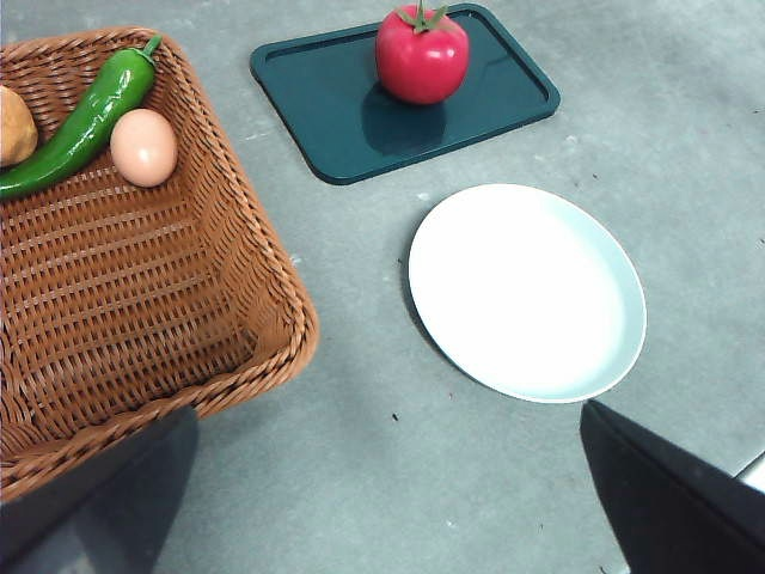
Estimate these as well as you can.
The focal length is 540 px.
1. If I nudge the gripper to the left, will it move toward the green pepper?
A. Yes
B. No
A.
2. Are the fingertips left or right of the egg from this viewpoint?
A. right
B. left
A.
